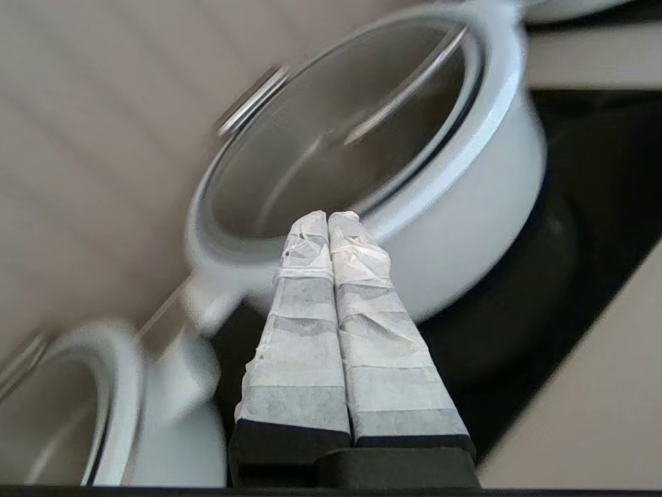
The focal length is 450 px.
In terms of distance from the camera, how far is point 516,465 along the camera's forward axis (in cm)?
27.3

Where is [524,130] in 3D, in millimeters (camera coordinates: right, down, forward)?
(140, -86, 340)

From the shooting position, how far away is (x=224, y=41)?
0.542m

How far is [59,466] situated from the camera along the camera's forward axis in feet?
1.432

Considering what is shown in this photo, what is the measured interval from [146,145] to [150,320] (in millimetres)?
240

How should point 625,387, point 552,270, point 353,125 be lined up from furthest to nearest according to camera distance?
point 353,125, point 552,270, point 625,387

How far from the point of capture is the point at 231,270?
35.4 centimetres

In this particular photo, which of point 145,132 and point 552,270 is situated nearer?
point 552,270

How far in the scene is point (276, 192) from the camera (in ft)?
1.803

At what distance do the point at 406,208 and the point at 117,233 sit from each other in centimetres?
41.3

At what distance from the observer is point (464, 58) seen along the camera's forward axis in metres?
0.366

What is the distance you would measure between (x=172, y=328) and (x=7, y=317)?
19.7 centimetres

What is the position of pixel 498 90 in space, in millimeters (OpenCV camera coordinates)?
(112, -107, 313)

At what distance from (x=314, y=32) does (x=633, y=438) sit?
555mm

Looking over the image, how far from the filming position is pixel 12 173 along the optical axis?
1.521 feet

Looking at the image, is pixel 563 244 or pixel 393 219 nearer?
pixel 393 219

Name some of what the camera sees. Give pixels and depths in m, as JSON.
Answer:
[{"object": "pot", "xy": [468, 208], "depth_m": 0.318}]

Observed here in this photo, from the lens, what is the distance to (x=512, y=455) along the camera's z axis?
279 mm
